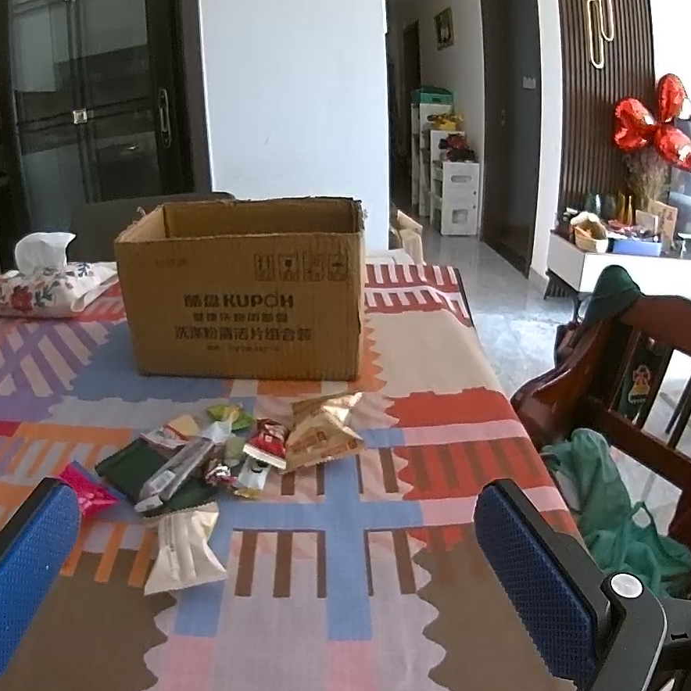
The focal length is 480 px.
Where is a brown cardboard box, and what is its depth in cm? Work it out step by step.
Position in the image: (229, 288)
Edges: (122, 288), (362, 288)
Span in pixels = 362 - 122 = 240 px
Actual span ≈ 22.9 cm
Distance from the camera = focal length × actual span / span in pixels = 480 × 22.9 / 240 = 45.8 cm
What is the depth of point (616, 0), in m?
1.607
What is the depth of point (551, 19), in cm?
186.0
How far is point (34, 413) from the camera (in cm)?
44.6
